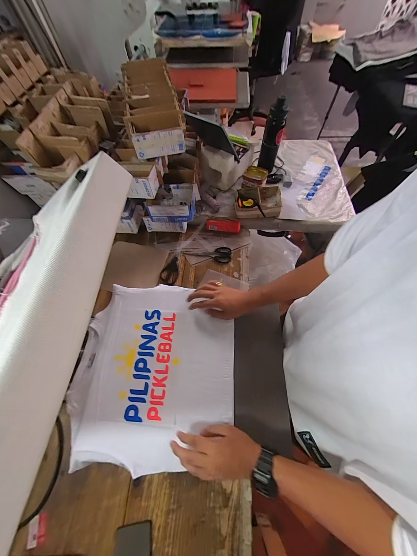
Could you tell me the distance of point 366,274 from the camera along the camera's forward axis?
266 millimetres

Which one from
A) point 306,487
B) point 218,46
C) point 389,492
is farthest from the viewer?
point 218,46

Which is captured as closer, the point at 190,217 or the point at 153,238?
the point at 190,217

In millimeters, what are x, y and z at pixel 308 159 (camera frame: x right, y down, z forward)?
(498, -589, 997)

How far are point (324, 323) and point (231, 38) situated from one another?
5.895 feet

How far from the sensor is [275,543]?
78.5cm

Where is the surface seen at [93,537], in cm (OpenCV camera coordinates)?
(-26.0, 58.5, 45.3)

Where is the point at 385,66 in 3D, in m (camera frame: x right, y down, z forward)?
(1.281, -1.526, 1.451)

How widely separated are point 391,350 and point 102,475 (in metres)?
0.68

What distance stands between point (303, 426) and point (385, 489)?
174 mm

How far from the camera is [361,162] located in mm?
2044

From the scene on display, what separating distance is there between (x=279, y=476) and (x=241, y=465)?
0.209 ft

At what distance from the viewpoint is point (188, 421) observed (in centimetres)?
44.1

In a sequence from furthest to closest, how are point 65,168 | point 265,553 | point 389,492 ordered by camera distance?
point 265,553, point 65,168, point 389,492

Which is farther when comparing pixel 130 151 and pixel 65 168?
pixel 130 151

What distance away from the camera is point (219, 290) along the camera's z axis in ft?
1.68

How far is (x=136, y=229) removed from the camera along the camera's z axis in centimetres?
79.4

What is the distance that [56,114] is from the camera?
0.61 m

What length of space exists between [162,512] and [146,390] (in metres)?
0.28

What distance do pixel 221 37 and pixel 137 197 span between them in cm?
137.5

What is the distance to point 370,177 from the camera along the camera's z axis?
100.4 centimetres

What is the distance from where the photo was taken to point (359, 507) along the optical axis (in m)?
0.28

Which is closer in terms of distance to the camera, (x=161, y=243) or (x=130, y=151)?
(x=130, y=151)
